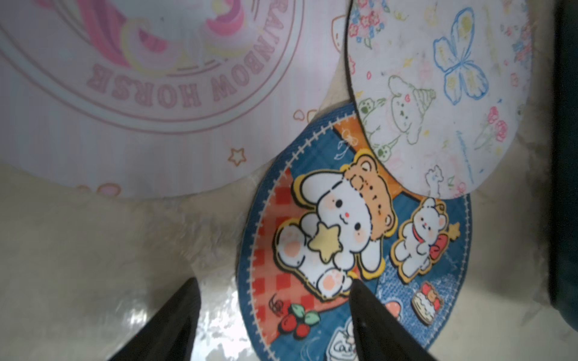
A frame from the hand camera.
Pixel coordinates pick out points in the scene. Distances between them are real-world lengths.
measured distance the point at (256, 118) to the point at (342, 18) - 68 mm
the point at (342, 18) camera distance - 105 mm
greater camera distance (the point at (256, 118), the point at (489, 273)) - The point at (489, 273)
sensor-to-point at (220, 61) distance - 88 mm
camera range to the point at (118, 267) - 84 mm
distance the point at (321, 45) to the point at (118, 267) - 133 mm
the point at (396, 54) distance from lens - 119 mm
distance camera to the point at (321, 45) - 103 mm
